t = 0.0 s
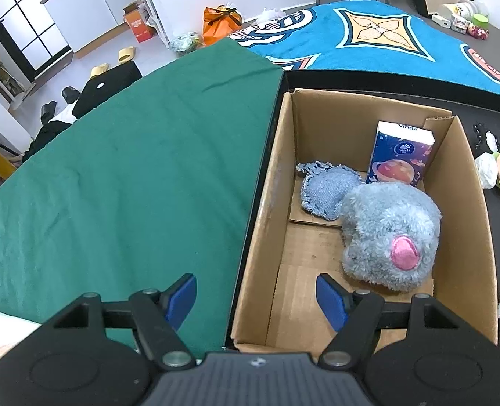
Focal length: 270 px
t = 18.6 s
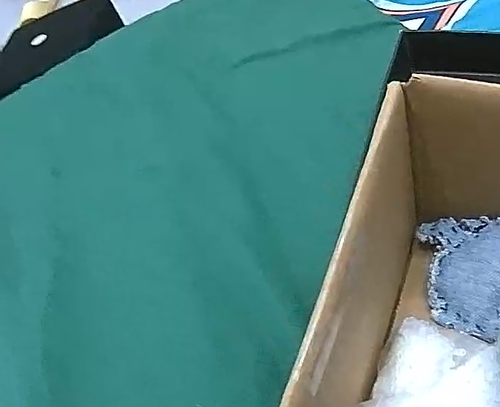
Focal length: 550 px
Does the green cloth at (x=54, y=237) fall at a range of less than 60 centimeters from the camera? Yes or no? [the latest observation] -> yes
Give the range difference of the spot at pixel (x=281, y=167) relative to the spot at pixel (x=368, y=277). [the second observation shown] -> about 15.9 centimeters
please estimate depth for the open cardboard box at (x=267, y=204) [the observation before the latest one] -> about 16.2 centimeters
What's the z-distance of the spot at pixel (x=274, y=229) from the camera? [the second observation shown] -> about 31.4 centimeters
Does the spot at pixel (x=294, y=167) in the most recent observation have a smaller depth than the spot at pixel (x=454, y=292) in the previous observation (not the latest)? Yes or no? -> no
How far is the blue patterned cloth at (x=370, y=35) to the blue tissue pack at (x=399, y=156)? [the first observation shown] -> about 35.7 centimeters
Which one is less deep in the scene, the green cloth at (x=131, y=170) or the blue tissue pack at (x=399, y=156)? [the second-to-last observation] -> the blue tissue pack
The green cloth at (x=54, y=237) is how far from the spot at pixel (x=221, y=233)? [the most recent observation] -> about 13.4 centimeters
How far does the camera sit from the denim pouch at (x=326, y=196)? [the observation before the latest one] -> about 23.4 centimeters
